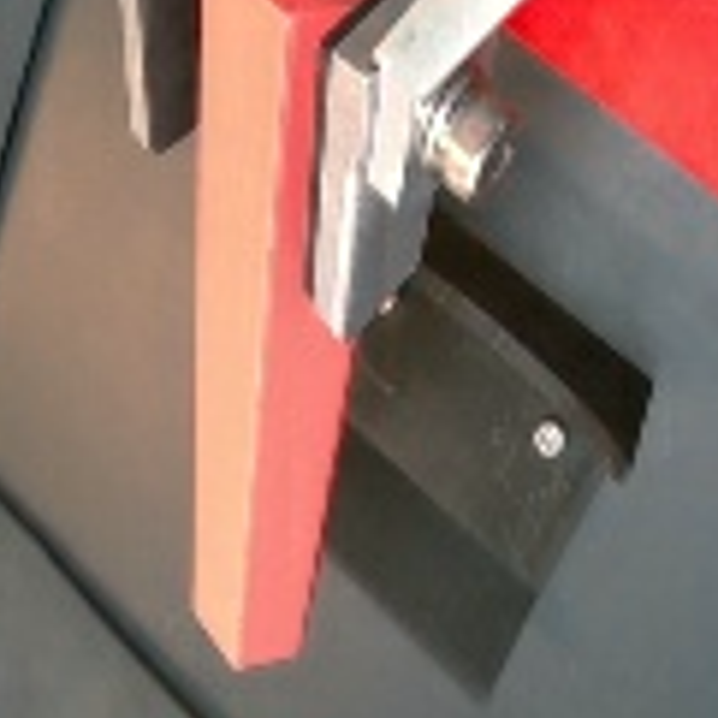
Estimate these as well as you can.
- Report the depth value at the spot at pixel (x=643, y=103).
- Close to 292 millimeters.
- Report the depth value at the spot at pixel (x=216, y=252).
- Close to 155 millimeters.
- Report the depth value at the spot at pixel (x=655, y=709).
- Close to 377 millimeters.
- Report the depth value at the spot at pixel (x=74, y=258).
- Close to 438 millimeters.
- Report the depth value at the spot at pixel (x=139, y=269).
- Close to 426 millimeters.
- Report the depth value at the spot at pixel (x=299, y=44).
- Close to 119 millimeters.
